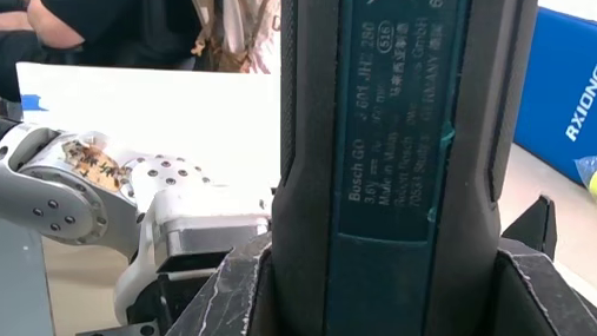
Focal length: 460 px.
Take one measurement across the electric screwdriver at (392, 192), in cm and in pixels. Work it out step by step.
Actual size: about 3.2 cm
Opposite edges: (278, 188), (499, 196)
Size in pixels = sqrt((499 - 278)^2 + (196 - 188)^2) = 221 px
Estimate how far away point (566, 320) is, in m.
0.06
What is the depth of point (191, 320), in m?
0.06
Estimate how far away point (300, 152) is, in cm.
6.4
